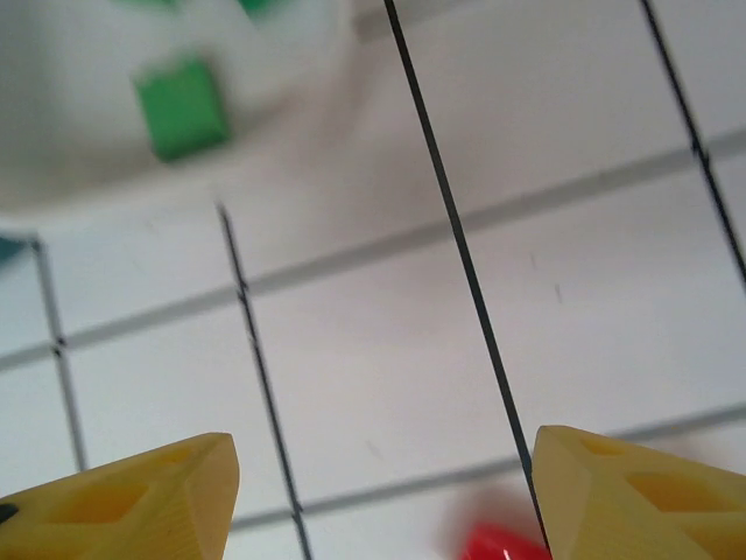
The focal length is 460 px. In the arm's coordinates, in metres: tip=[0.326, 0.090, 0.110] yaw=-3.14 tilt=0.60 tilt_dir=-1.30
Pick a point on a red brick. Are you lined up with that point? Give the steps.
Red brick: pixel (501, 544)
Going straight down, the gripper lands at: (424, 393)
Offset right in the picture ≈ 0.029 m
Offset up in the picture ≈ -0.059 m
Picture right, in the arm's axes = (cos(yaw), sin(yaw)) = (cos(-3.14), sin(-3.14)) = (-1.000, -0.002)
Picture up, in the arm's axes = (-sin(yaw), cos(yaw)) = (0.002, -1.000)
Move = offset right × picture right + offset up × picture up = 0.029 × (-1.000, -0.002) + (-0.059) × (0.002, -1.000) = (-0.029, 0.059) m
Target = tip + move = (0.326, 0.090) + (-0.029, 0.059) = (0.297, 0.149) m
Distance to move = √((-0.029)² + 0.059²) = 0.066 m
Lined up (within 0.02 m)? 0.066 ≥ 0.02, so no
